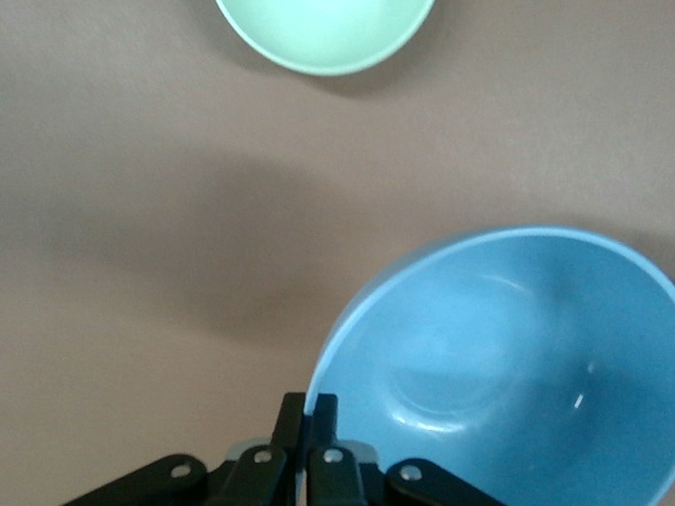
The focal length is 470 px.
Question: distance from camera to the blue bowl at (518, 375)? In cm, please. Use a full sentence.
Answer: Seen from the camera, the blue bowl at (518, 375) lies at a depth of 19.3 cm.

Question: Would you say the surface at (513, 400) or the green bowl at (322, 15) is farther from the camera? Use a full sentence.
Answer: Between the surface at (513, 400) and the green bowl at (322, 15), the more distant from the lens is the green bowl at (322, 15).

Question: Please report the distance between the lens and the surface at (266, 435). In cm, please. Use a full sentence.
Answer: In this image, the depth of the surface at (266, 435) is roughly 39.2 cm.

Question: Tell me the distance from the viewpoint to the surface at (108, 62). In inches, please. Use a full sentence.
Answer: From the viewpoint of this photo, the surface at (108, 62) is 12.6 in away.

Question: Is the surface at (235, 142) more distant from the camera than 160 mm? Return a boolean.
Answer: True

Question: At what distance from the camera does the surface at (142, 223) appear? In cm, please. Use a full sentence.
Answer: The surface at (142, 223) appears at a camera distance of 34.6 cm.

